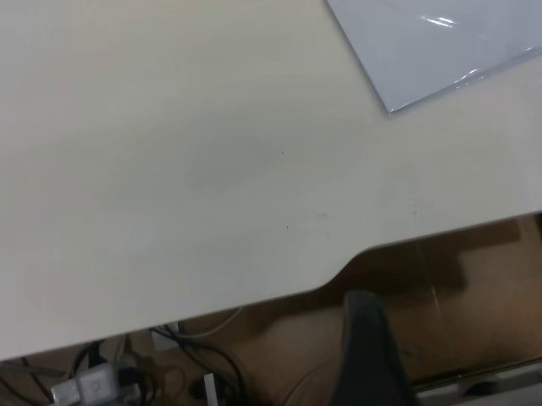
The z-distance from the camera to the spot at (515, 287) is 129.4 centimetres.
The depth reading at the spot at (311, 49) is 49.6 centimetres.
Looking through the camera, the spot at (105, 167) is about 46.6 centimetres away.
